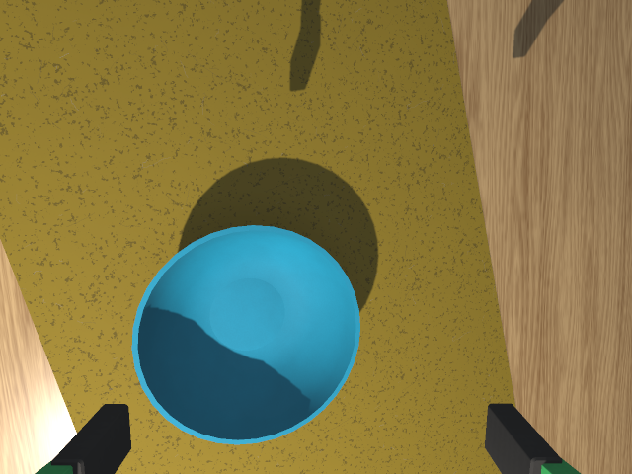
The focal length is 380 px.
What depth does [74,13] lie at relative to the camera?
23.1cm

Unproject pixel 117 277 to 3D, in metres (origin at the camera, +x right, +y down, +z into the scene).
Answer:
(-0.132, 0.027, 0.252)

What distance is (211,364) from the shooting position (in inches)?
10.44

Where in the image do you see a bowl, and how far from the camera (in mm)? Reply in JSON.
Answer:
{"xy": [246, 335], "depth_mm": 275}

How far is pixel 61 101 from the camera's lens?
234mm

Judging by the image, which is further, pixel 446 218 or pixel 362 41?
pixel 446 218

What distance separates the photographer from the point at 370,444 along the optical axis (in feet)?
1.034

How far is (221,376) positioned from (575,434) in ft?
1.152

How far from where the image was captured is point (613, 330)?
37.3 centimetres

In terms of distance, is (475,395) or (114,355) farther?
(475,395)

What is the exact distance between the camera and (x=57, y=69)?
0.760 ft

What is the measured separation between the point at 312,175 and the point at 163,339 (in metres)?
0.149

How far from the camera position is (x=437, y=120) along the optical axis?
0.983 ft

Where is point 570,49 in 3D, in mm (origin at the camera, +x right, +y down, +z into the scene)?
(217, -159, 325)

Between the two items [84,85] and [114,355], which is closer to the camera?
[84,85]

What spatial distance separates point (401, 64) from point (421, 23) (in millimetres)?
35

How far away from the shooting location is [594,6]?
0.327m

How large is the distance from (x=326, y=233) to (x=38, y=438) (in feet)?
0.776
